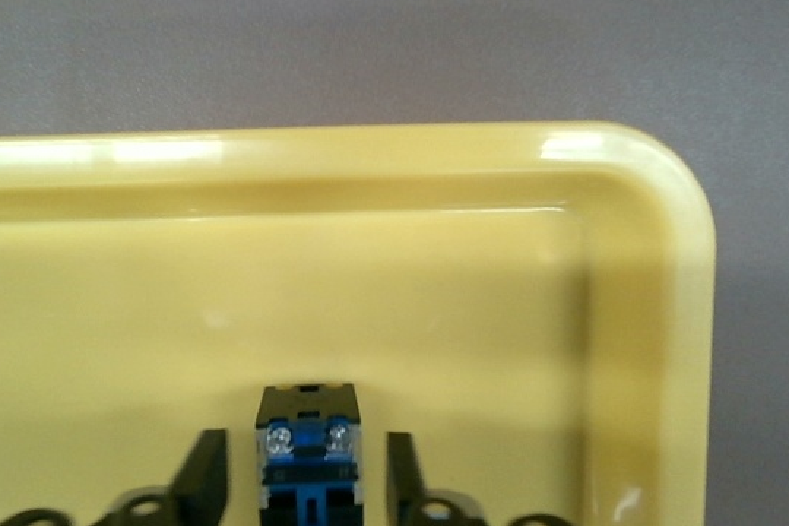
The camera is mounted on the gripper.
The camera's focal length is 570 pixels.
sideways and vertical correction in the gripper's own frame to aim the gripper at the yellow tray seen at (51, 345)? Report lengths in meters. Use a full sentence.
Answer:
The in-plane displacement from the gripper axis to the yellow tray seen at (51, 345) amounts to 0.087 meters left and 0.028 meters up.
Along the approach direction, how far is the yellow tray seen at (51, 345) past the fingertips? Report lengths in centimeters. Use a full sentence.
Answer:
The along-axis distance from the fingertips to the yellow tray seen at (51, 345) works out to 2.7 centimeters.
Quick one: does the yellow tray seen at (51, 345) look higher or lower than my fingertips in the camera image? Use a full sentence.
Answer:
In the camera image, the yellow tray seen at (51, 345) appears higher than the fingertips.
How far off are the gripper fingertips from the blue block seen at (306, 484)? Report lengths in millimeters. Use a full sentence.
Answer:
The blue block seen at (306, 484) is located 8 millimeters from the end effector's fingertips.
